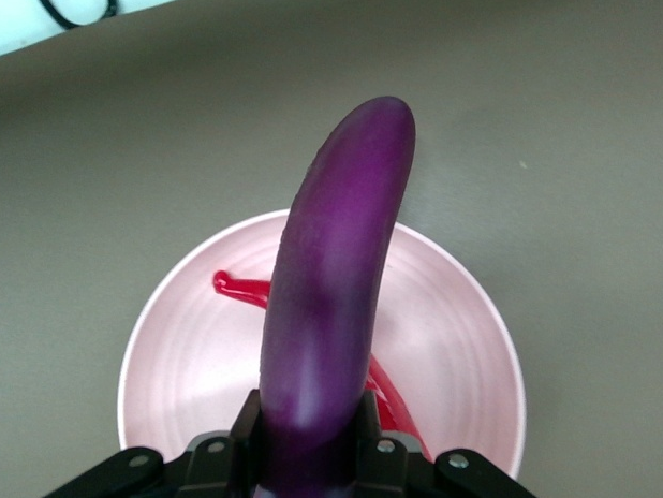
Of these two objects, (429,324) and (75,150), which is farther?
(75,150)

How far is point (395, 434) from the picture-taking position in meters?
0.125

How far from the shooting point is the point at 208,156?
0.778ft

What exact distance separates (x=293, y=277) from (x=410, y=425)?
119 mm

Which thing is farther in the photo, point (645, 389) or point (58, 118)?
point (58, 118)

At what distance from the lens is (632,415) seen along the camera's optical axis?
0.698 feet

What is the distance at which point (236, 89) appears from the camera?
23.9cm

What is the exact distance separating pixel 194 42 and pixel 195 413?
0.210 metres

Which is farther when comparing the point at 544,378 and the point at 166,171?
the point at 166,171

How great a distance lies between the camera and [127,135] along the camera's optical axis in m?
0.241

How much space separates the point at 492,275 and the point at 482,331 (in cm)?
3.5

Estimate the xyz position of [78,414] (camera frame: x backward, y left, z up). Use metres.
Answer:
(-0.231, 0.141, -0.093)

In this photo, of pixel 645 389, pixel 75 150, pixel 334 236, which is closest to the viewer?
pixel 334 236

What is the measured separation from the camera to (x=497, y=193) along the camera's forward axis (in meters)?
0.225

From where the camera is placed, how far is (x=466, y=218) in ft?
0.740

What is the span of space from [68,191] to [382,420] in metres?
0.217

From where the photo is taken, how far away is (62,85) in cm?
24.6

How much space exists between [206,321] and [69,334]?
3.27 inches

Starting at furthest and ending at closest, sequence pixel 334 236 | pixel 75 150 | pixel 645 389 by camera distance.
pixel 75 150 > pixel 645 389 > pixel 334 236

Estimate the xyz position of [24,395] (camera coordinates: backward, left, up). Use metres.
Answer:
(-0.233, 0.173, -0.083)

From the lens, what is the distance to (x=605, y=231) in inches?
8.66

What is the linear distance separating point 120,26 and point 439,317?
0.810ft

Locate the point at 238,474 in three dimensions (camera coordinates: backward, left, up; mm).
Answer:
(-113, 25, -62)
